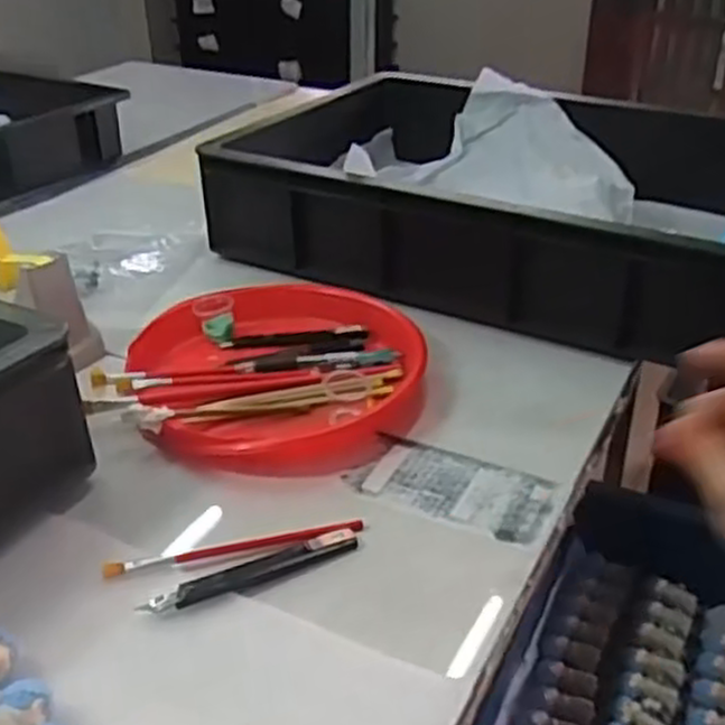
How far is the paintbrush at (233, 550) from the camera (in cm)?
56.2
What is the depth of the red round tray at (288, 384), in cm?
73.2
